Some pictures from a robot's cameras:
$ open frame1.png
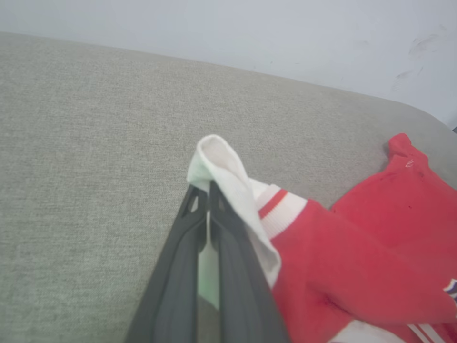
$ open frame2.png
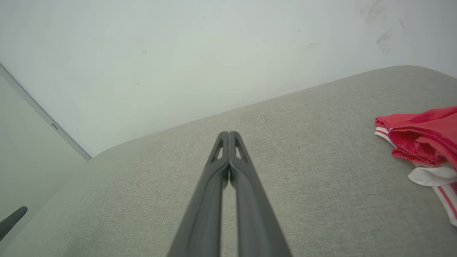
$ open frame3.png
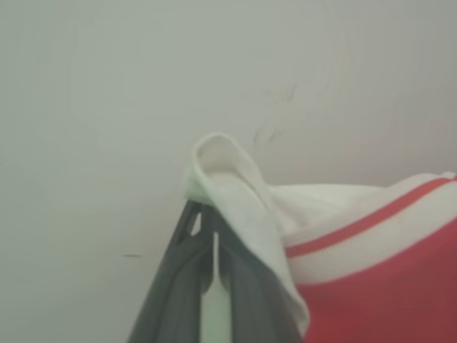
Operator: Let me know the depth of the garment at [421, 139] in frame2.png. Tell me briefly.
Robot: 173 mm.
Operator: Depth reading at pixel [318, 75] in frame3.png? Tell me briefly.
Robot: It's 228 mm away.
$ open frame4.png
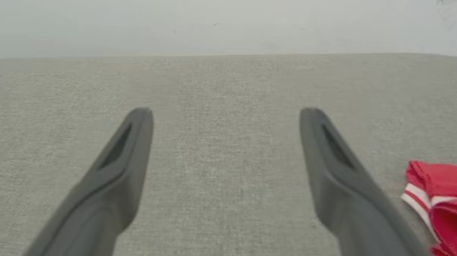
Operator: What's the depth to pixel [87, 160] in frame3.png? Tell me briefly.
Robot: Around 246 mm.
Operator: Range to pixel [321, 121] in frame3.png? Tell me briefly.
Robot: It's about 241 mm away.
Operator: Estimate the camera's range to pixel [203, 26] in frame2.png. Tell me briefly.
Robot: I'd estimate 557 mm.
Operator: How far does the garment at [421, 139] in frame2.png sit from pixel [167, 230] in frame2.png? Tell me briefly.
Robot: Estimated: 337 mm.
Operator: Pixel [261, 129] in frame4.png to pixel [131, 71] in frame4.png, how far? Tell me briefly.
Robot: Around 180 mm, point to point.
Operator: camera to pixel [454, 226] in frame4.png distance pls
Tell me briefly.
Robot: 208 mm.
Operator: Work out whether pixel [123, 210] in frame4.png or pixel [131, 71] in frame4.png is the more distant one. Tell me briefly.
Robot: Farther: pixel [131, 71] in frame4.png
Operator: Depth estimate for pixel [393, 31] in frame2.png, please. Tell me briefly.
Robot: Maybe 492 mm.
